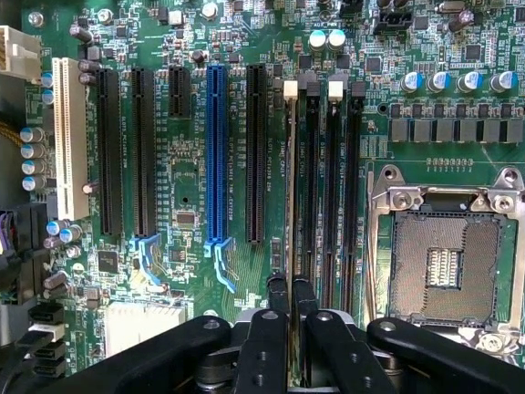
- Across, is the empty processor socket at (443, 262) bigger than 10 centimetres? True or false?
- False.
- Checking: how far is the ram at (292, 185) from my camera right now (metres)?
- Roughly 0.183 metres.
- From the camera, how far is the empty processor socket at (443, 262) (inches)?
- Roughly 7.1 inches.
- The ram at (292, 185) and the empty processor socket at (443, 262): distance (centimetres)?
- Roughly 8.5 centimetres.
